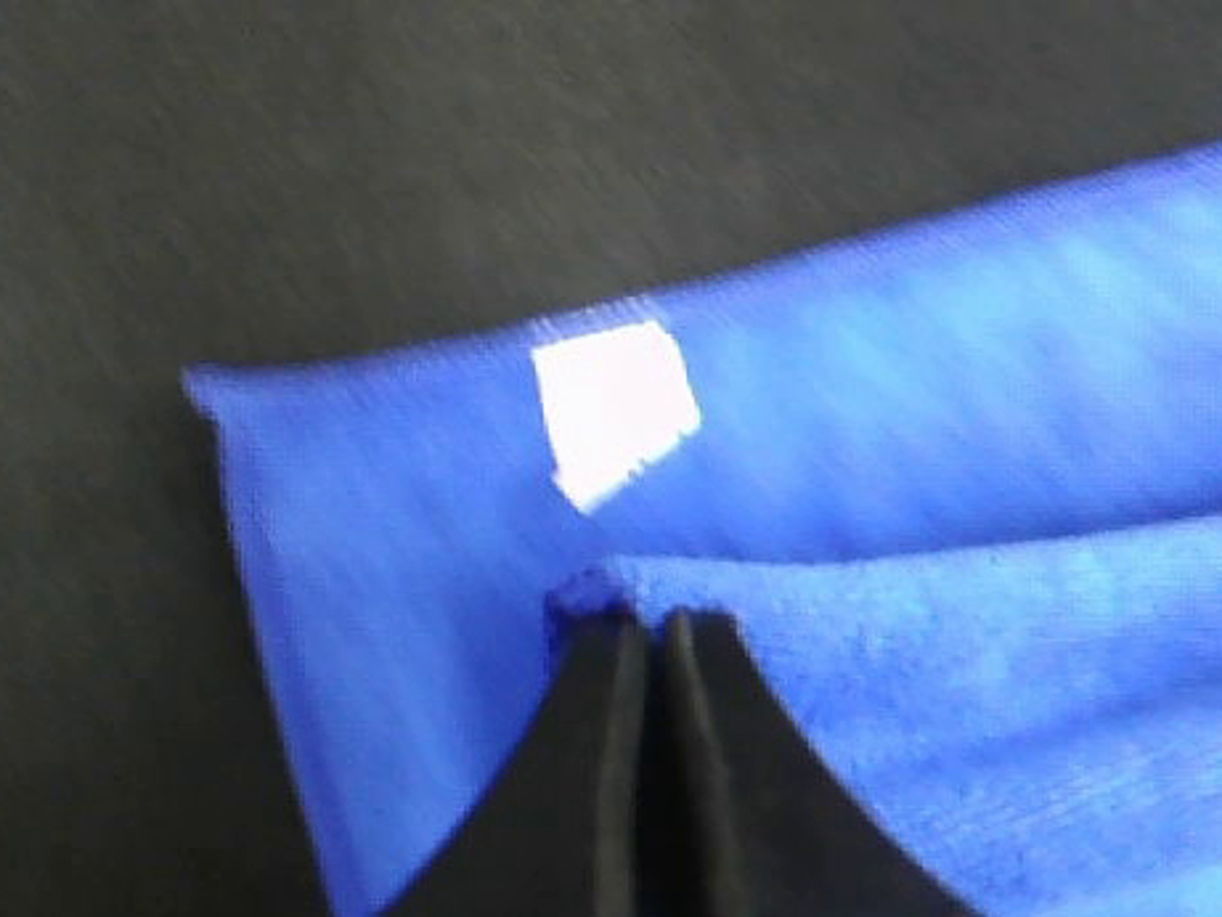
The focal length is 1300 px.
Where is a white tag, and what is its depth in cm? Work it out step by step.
Pixel: (613, 406)
Endpoints: (546, 433), (693, 398)
Size in the image = √((693 - 546)² + (433 - 398)²) = 151 px
True size ≈ 2.8 cm
Depth = focal length · true size / size in the image = 1300 · 2.8 / 151 = 24.1 cm
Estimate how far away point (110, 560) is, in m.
0.214
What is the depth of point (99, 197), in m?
0.236
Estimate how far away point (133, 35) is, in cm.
24.9
